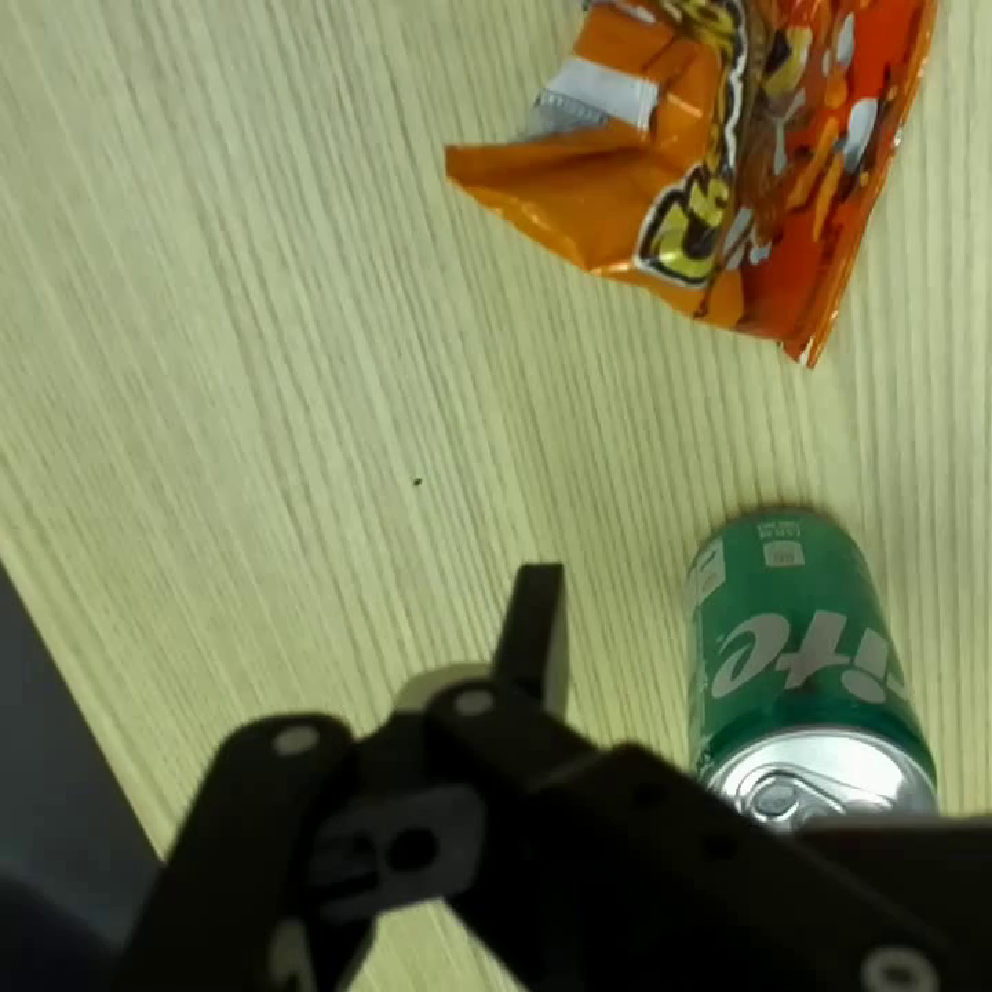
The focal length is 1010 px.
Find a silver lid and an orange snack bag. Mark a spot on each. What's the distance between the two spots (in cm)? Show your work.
Silver lid: at (813, 773), depth: about 22.2 cm
Orange snack bag: at (690, 177), depth: about 21.0 cm
Gap across the image: about 13.1 cm
Depth gap = 22.2 - 21.0 = 1.2 cm
Distance = sqrt(gap across the image^2 + depth gap^2) = sqrt(13.1^2 + 1.2^2) = 13.2 cm
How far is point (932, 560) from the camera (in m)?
0.315
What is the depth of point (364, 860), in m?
0.102
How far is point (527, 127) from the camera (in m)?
0.258
